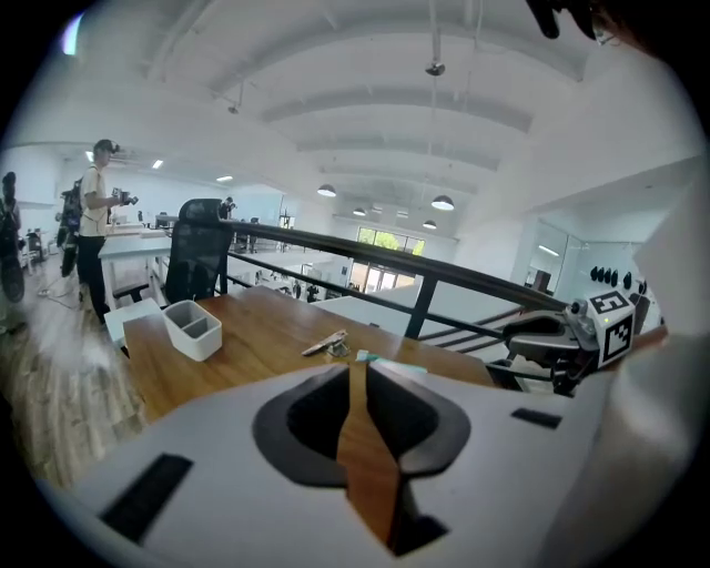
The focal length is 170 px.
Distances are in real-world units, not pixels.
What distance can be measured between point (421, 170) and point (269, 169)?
4.07 meters

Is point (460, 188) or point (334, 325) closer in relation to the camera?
point (334, 325)

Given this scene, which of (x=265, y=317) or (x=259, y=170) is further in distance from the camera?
(x=259, y=170)

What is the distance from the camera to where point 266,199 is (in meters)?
4.42

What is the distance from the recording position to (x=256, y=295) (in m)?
0.66

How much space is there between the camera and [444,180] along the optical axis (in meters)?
4.03

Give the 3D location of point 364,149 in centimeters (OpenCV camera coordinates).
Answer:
(23.5, -335.8, 360.1)

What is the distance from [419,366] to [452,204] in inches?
153.06

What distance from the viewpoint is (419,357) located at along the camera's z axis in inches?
18.59

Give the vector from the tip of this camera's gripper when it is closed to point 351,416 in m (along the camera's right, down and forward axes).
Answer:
(-0.015, 0.198, 0.149)

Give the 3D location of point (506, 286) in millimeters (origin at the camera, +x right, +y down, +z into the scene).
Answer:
(608, 24, 536)

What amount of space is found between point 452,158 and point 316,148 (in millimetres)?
3659

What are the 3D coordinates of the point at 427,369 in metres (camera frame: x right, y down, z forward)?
(0.205, 0.253, 0.419)

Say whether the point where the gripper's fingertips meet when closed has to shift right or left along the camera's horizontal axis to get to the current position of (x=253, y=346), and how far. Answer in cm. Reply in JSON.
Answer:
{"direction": "left", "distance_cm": 26.8}

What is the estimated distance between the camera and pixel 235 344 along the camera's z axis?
14.16 inches

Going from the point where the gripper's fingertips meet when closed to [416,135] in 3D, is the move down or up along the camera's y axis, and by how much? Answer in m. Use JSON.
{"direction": "up", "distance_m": 3.249}

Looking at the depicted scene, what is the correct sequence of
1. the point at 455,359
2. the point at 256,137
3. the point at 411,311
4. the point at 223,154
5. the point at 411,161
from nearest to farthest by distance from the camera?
the point at 455,359 → the point at 411,311 → the point at 223,154 → the point at 256,137 → the point at 411,161

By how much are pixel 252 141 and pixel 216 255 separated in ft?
13.21

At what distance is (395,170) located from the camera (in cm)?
427.8

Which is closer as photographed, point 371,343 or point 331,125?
point 371,343

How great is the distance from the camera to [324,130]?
3.20 metres

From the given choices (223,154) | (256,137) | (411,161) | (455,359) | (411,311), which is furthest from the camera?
(411,161)

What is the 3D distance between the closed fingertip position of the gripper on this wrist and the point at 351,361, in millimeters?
342

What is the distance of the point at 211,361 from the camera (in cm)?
28.3

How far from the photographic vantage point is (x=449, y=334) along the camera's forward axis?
76.98 inches

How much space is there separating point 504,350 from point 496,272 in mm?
1939

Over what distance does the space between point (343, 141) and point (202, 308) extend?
4.99 metres
